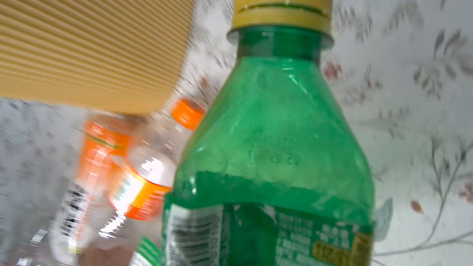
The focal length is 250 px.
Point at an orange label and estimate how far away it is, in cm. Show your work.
Position in the image: (136, 197)
Edges: (127, 216), (147, 180)
Span in pixels = sqrt((147 - 127)**2 + (216 - 180)**2) = 41 px
Real span ~ 3.8 cm
Depth = focal length * real span / span in pixels = 250 * 3.8 / 41 = 23.2 cm
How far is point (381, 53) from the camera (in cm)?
19.9
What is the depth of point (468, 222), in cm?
16.4
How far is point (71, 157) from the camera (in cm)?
37.0
